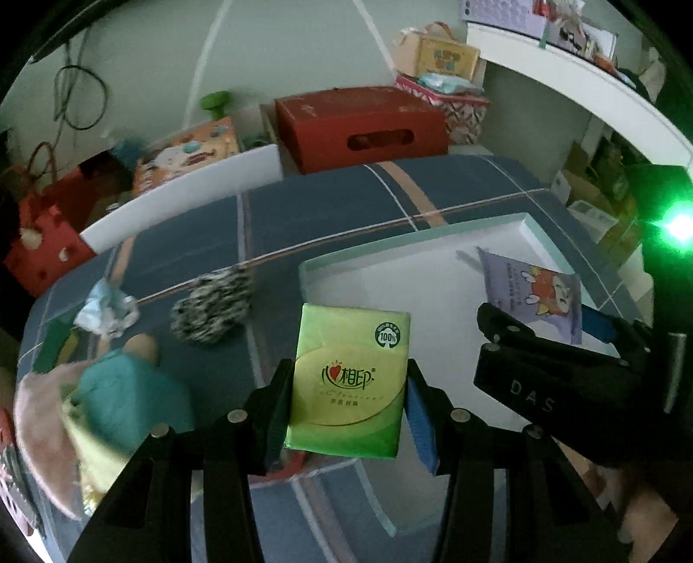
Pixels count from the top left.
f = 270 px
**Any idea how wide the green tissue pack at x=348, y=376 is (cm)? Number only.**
4.6

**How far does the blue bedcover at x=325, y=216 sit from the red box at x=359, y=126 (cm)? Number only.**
25.2

